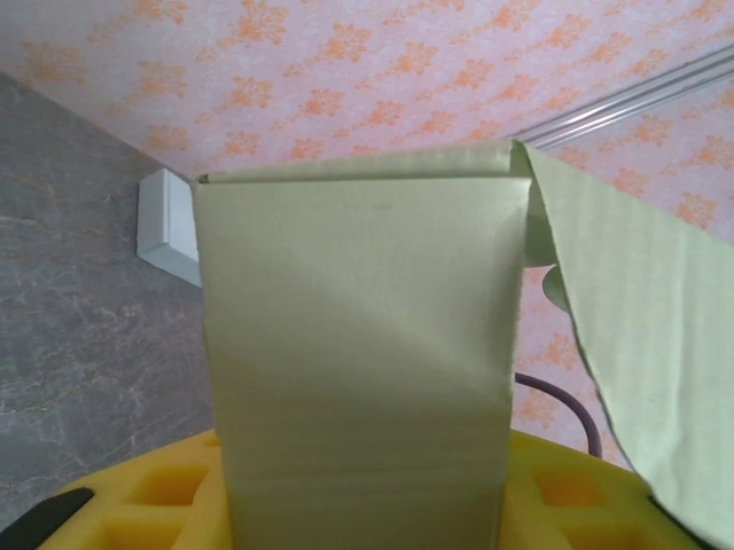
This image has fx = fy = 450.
(1) What's the camera's distance to the spot at (55,21)?
1. 0.079 m
2. 0.134 m
3. 0.387 m
4. 0.228 m
Solution: 3
(2) How far would I have to move to get from the spot at (55,21) to the spot at (624,54) in a straight line?
1. 0.684 m
2. 0.429 m
Solution: 1
(3) What's the z-distance of the spot at (624,54) from the camera?
1. 0.288 m
2. 0.425 m
3. 0.627 m
Solution: 3
(4) How far is it from the spot at (529,20) over to the spot at (489,50)?
1. 0.054 m
2. 0.037 m
3. 0.079 m
Solution: 1
(5) Of the spot at (485,39) and the spot at (626,226), which sits deeper in the scene?
1. the spot at (626,226)
2. the spot at (485,39)
Solution: 2
(6) How far into the scene is the spot at (658,398), counting from the camera?
1. 0.081 m
2. 0.056 m
Solution: 2
